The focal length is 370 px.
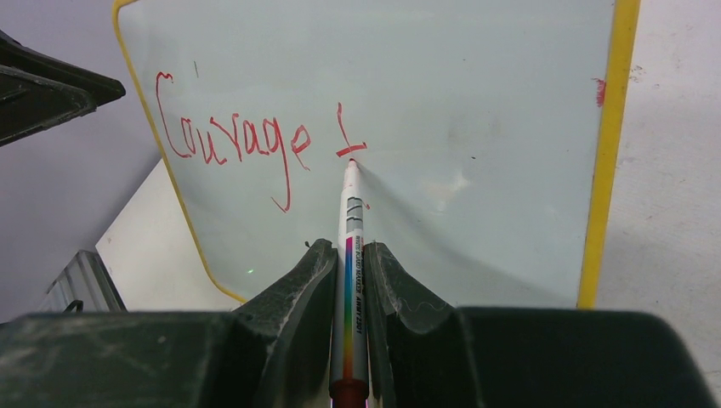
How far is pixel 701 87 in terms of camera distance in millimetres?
276

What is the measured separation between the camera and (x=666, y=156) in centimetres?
26.7

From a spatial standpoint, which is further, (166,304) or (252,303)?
(166,304)

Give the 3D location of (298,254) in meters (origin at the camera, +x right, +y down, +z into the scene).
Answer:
(-0.044, 0.038, 0.274)

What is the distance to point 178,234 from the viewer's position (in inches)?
20.48

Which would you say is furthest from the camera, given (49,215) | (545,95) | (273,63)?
(49,215)

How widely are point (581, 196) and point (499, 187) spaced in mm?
31

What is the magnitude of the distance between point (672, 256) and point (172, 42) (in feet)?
1.211

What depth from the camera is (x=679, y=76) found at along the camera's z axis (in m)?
0.287

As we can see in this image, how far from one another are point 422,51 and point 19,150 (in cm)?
63.1

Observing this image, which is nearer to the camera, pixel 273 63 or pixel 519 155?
pixel 519 155

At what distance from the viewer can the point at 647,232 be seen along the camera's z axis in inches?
9.89

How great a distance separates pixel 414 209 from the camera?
191 mm

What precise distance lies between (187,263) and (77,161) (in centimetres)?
27.8

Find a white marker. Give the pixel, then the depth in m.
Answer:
(351, 212), 0.157 m

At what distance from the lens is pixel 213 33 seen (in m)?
0.229

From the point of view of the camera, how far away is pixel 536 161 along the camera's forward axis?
0.144 m

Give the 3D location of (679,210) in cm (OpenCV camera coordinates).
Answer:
(21.9, 0.5, 24.8)
